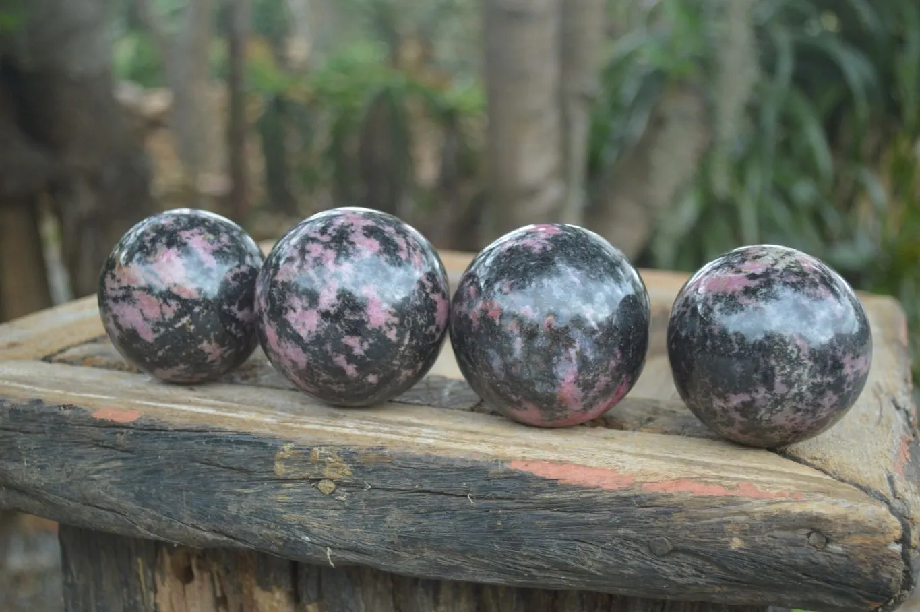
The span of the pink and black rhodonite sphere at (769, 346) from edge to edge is seven centimetres.
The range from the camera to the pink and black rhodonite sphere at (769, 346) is thirty-nine centimetres.
